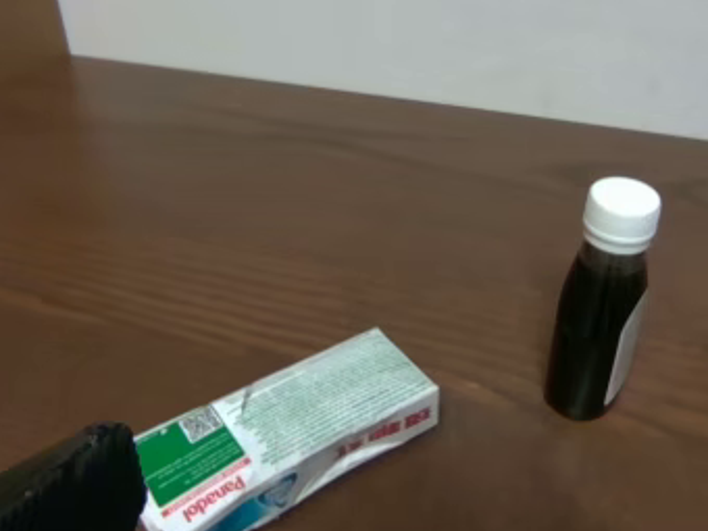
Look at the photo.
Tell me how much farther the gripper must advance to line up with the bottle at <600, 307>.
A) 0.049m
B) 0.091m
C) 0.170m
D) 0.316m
C
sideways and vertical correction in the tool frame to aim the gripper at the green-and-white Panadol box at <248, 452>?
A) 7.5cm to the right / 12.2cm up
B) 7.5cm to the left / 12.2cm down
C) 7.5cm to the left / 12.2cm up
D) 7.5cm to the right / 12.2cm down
B
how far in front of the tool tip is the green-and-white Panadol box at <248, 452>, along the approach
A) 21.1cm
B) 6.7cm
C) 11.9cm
C
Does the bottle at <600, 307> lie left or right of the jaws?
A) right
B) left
A
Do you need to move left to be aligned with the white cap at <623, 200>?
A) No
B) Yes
A
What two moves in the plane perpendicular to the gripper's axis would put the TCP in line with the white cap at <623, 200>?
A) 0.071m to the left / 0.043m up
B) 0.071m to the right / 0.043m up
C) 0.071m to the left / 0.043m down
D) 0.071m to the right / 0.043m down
D
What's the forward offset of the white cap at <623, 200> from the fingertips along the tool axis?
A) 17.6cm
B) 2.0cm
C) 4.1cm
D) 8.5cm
A
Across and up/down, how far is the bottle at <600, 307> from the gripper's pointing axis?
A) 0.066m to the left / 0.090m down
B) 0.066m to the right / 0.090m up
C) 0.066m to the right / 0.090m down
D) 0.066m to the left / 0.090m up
C
